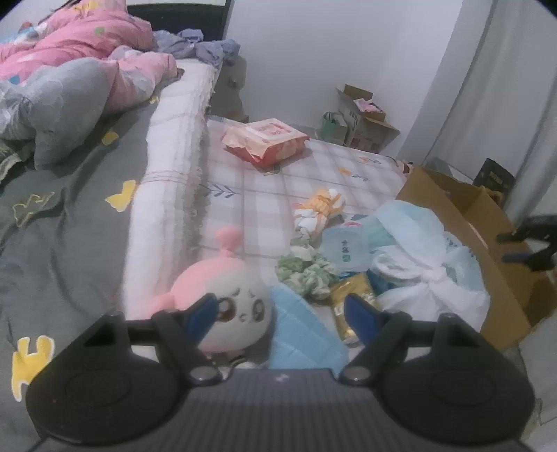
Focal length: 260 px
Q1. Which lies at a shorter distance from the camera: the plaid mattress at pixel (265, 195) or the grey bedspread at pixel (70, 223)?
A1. The grey bedspread

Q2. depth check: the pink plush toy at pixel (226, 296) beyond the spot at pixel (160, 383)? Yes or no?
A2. Yes

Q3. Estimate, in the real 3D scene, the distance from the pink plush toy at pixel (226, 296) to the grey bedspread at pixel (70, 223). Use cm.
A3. 22.5 cm

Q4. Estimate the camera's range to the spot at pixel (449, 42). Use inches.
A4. 41.6 in

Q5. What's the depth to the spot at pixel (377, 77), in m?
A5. 1.763 m

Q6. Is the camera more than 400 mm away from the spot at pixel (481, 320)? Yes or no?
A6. No

